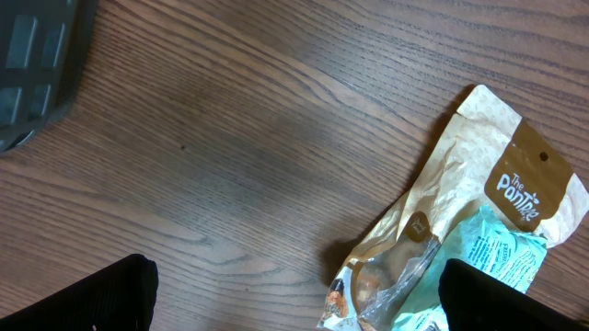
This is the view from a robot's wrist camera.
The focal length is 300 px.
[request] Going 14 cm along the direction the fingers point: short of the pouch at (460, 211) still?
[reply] no
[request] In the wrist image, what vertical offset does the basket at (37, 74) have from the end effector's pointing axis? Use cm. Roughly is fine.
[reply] up by 5 cm
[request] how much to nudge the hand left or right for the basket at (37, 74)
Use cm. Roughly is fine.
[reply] left by 15 cm
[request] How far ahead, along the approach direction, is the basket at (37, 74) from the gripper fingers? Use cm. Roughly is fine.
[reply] 10 cm
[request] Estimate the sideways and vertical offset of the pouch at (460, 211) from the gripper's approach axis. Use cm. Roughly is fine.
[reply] right by 12 cm, down by 5 cm
